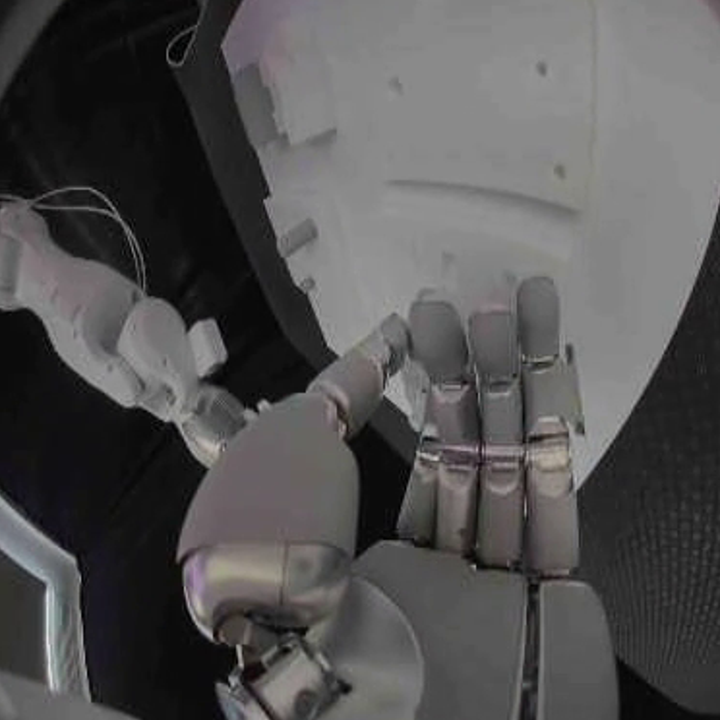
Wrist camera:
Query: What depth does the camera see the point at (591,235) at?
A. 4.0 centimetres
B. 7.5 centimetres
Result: B
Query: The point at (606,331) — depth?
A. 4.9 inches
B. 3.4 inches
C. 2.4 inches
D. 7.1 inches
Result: B
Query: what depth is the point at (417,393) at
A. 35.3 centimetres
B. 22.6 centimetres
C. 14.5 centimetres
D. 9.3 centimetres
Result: B
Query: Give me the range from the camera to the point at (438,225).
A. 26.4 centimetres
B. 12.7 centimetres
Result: B
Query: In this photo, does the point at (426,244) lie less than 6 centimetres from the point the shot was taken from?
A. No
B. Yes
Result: A
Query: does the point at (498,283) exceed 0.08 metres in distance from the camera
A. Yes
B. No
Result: A
